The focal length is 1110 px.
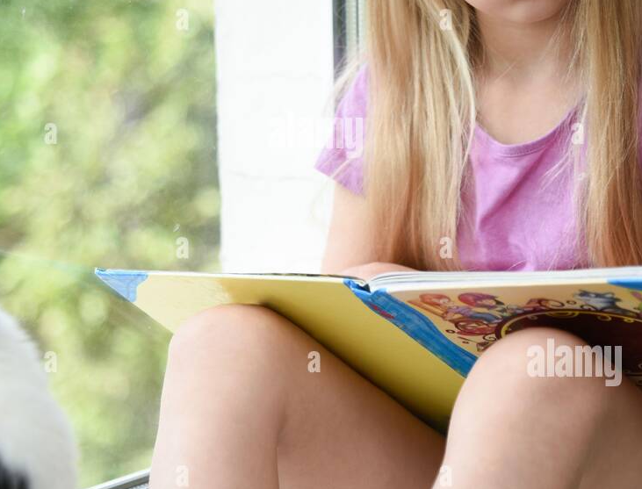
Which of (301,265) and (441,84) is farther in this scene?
(301,265)

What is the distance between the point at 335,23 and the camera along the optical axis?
1.32 m

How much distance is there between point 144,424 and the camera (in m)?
1.36

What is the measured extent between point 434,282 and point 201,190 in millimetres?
743

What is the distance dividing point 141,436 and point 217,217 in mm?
283

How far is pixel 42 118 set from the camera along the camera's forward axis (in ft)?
4.01

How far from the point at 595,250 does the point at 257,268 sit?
1.79ft

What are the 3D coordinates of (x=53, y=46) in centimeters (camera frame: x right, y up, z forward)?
(-30, 22, 121)

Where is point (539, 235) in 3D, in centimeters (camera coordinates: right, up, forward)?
(20, 1, 100)

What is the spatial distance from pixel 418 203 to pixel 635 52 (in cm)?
24

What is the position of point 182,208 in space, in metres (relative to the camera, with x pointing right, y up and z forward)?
(-0.17, 0.05, 1.40)

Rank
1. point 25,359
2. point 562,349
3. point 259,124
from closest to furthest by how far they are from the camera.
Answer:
1. point 562,349
2. point 25,359
3. point 259,124

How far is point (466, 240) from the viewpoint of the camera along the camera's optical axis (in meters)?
1.04

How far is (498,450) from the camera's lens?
70 centimetres

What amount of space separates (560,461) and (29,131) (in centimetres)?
73

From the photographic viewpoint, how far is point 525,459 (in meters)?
0.70

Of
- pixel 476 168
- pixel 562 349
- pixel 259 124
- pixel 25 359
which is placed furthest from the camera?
pixel 259 124

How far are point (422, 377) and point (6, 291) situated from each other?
1.56 feet

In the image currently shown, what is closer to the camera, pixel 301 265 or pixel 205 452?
pixel 205 452

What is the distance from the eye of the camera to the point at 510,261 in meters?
1.02

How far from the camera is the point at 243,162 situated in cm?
138

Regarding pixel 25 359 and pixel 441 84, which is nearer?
pixel 25 359

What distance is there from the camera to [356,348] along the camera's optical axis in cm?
87
